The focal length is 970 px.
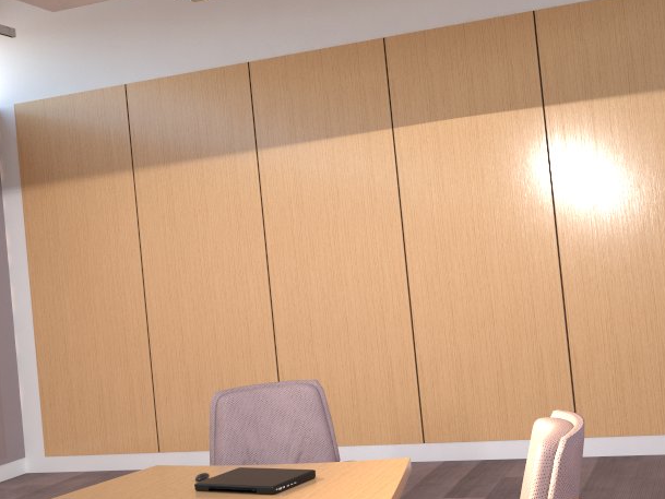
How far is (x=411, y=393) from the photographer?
6889mm

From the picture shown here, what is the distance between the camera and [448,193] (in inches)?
266

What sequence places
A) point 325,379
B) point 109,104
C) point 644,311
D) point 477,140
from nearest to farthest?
point 644,311, point 477,140, point 325,379, point 109,104

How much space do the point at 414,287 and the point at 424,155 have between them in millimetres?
940

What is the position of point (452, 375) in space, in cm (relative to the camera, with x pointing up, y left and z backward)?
(-88, -84, -677)

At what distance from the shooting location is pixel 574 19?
6.41m

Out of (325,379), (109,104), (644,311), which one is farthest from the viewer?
(109,104)

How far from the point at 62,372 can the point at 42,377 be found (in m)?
0.20

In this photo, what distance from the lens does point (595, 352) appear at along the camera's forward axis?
6399 millimetres

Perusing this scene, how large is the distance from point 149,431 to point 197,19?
10.6 ft

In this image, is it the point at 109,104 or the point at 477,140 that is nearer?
the point at 477,140

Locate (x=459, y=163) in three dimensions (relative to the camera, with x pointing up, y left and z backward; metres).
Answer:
(0.60, -0.89, -6.73)

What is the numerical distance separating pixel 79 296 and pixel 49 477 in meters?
1.45

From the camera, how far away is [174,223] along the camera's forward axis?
7590 millimetres

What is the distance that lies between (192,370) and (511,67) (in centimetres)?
332

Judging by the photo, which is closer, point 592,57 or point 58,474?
point 592,57

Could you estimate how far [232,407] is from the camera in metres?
4.08

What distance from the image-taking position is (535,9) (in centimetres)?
652

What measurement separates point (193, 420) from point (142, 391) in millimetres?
502

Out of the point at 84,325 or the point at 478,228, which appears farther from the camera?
the point at 84,325

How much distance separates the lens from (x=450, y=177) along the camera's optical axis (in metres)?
6.75

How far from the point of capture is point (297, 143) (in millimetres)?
7187

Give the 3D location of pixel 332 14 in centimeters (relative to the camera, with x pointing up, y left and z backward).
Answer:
(172, 0, -708)
